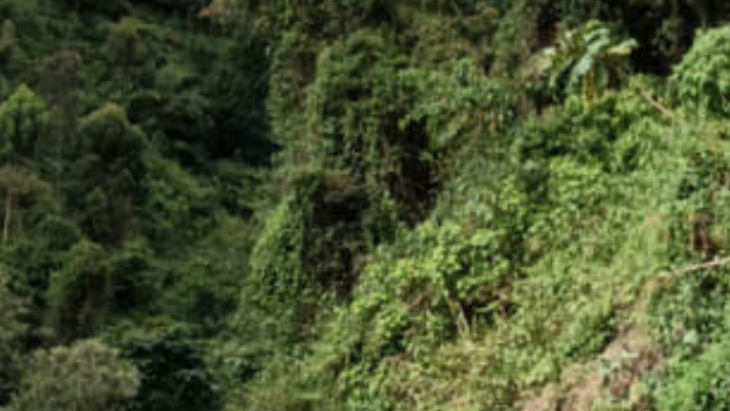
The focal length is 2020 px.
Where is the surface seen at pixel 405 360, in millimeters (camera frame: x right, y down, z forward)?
(690, 2612, 33958)

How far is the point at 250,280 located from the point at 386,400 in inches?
539

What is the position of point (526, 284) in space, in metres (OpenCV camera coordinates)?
(2.50, 1.23, 31.21)

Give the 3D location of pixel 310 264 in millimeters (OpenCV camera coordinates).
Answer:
(-1160, 1258, 43133)

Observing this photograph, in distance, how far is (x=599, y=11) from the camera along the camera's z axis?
3445 centimetres

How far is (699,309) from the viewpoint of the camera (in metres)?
25.4

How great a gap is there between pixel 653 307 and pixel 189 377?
171 feet

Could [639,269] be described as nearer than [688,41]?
Yes

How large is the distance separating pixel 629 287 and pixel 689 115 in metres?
3.13

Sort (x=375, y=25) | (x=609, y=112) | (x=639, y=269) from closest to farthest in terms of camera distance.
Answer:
(x=639, y=269) < (x=609, y=112) < (x=375, y=25)

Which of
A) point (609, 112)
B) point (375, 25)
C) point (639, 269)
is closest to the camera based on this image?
point (639, 269)

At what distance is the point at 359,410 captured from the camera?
1344 inches

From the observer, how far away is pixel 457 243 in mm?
33400

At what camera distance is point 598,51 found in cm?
2821

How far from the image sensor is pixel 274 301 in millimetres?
44618

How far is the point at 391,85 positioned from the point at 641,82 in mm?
10170

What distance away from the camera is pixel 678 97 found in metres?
30.3

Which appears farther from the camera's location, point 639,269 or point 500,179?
point 500,179

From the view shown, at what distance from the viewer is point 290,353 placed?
150 ft

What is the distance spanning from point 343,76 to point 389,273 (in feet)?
25.0

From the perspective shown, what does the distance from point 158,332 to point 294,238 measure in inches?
1388

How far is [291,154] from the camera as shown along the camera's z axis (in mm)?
48462
